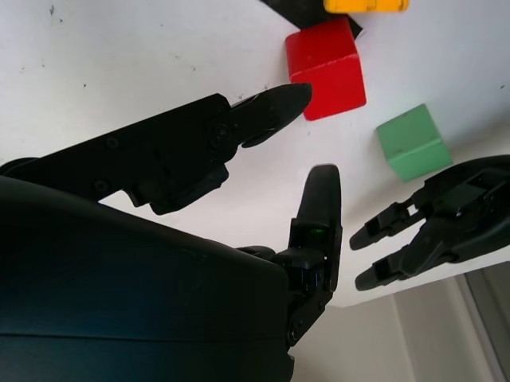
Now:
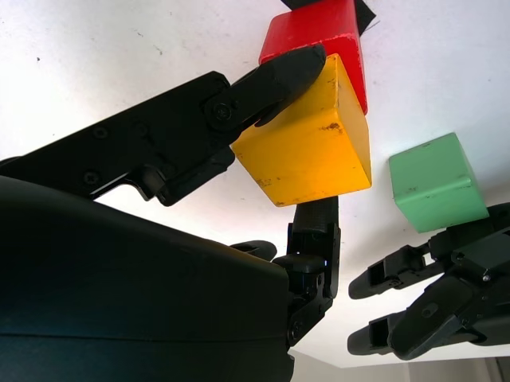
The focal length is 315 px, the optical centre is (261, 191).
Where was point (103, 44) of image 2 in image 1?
[147, 69]
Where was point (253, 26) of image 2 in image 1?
[271, 45]
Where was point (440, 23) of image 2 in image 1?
[408, 30]
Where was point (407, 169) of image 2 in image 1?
[393, 135]
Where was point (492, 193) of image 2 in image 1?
[456, 144]
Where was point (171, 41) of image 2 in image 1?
[205, 62]
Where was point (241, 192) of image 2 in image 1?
[259, 171]
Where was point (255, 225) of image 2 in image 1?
[270, 197]
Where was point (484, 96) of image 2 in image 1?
[443, 76]
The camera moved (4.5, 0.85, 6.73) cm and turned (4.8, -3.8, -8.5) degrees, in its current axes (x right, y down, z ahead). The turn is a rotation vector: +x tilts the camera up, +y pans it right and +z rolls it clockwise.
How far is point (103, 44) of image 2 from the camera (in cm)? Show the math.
Same point in image 1: (147, 69)
Lens distortion: small
With the camera's turn undone = (147, 69) rotated by (-4.8, 3.8, 8.5) degrees = (189, 87)
Parallax in x = 189 − 103 = 86 px
Pixels from centre = 189 − 261 = -72 px
Depth = (focal length × move right − pixels from centre × move ahead) / parallax = (315 × 4.5 − (-72) × 6.73) / 86 = (1417.5 − (-484.56)) / 86 = 1902.06 / 86 = 22.1 cm
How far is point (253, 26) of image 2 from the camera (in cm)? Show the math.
Same point in image 1: (271, 45)
Lens distortion: small
With the camera's turn undone = (271, 45) rotated by (-4.8, 3.8, 8.5) degrees = (310, 80)
Parallax in x = 310 − 253 = 57 px
Pixels from centre = 310 − 261 = 49 px
Depth = (focal length × move right − pixels from centre × move ahead) / parallax = (315 × 4.5 − 49 × 6.73) / 57 = (1417.5 − 329.77) / 57 = 1087.73 / 57 = 19.1 cm
